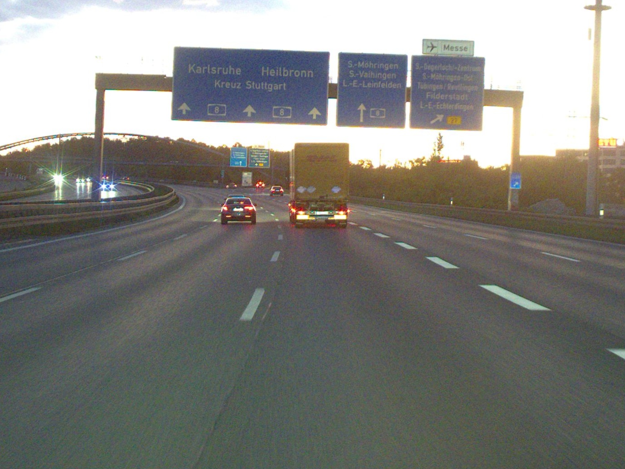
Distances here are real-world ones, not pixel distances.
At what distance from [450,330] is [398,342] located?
152 centimetres

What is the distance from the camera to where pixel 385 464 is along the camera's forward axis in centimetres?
884

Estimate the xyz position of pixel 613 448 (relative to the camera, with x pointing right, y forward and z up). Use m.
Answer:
(1.86, 9.67, -1.31)

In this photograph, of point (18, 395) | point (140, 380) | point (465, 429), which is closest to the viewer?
point (465, 429)

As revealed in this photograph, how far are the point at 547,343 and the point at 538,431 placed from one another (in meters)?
6.40

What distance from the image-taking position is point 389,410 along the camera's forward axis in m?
11.2

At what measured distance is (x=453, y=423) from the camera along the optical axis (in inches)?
416

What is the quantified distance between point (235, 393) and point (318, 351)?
3.32m

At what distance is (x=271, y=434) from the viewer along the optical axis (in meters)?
10.1

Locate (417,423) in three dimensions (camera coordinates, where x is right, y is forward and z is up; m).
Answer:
(0.70, 10.52, -1.26)

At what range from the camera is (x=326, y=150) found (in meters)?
71.4

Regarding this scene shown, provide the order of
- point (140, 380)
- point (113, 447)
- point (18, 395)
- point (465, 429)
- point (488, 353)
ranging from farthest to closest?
point (488, 353), point (140, 380), point (18, 395), point (465, 429), point (113, 447)

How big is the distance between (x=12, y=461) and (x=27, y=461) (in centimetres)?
15

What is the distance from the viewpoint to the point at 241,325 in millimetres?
18367

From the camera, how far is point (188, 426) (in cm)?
1049

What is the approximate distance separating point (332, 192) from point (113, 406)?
60143 millimetres

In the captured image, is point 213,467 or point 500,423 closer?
point 213,467

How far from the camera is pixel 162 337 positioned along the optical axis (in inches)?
668

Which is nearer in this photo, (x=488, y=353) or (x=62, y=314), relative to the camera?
(x=488, y=353)

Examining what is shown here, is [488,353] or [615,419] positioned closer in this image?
[615,419]

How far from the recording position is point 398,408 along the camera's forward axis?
11.3 metres

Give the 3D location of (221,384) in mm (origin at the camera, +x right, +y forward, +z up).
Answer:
(-740, 12693, -1210)

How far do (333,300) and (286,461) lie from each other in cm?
1400
